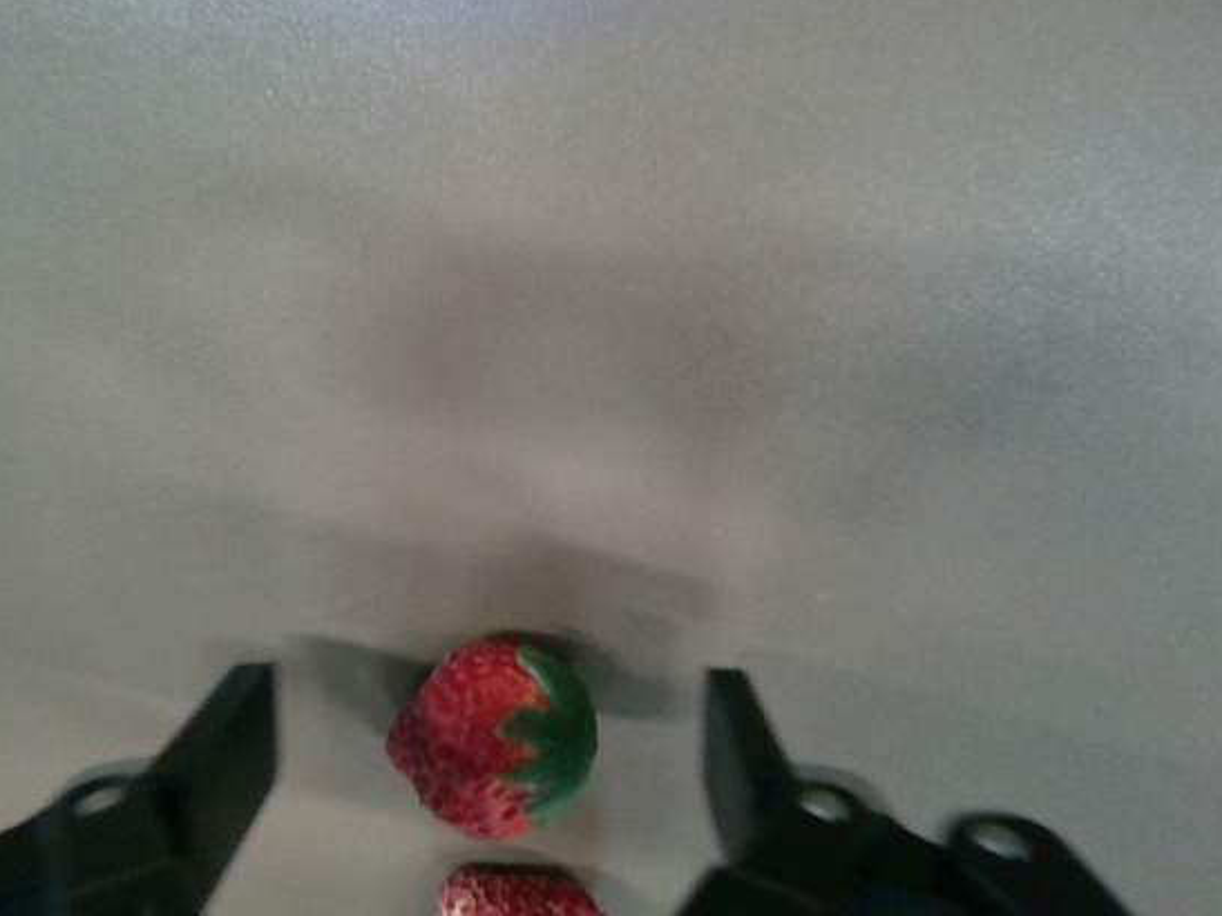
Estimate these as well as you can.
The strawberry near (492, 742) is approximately 3.2 cm in width.
